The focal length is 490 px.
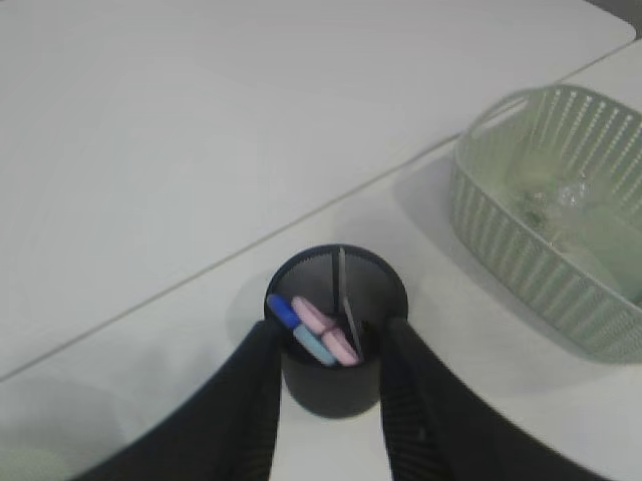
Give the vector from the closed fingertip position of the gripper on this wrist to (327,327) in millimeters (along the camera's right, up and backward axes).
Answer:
(1, -25, -150)

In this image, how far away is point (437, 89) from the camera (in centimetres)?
54.9

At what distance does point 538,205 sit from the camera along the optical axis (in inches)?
15.74

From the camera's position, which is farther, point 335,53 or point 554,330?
point 335,53

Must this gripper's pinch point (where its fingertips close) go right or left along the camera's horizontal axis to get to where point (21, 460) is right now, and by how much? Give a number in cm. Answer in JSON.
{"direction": "left", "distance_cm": 17.8}

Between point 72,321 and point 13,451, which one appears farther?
point 72,321

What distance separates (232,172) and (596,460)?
37.1 centimetres

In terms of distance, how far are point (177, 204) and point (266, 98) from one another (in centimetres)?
16.7

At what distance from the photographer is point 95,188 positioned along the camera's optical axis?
1.556ft

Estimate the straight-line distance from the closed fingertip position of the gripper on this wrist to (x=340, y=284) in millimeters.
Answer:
209

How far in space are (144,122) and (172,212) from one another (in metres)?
0.135

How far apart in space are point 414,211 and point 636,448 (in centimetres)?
23.4

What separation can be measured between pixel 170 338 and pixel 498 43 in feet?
1.635

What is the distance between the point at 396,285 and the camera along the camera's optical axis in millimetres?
290

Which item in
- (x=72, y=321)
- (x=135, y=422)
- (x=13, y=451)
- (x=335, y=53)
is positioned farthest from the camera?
(x=335, y=53)

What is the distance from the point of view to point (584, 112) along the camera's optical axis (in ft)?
1.339

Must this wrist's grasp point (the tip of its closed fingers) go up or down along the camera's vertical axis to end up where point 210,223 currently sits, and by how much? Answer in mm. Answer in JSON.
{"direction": "up", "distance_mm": 32}

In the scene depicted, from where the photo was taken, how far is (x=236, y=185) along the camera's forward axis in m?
0.471

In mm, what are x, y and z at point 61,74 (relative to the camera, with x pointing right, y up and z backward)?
(-306, 176, -584)

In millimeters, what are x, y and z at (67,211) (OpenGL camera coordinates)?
(-235, 11, -458)

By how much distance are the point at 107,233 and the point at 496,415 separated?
42.5 cm

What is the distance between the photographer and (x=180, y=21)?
0.647m

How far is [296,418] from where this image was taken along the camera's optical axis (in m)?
0.343

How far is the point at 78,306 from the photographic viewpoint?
0.400 m

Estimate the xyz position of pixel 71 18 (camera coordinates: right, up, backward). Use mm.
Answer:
(-332, 273, -660)

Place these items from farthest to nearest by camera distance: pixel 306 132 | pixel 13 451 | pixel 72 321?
pixel 306 132 → pixel 72 321 → pixel 13 451

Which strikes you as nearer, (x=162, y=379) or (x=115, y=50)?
(x=162, y=379)
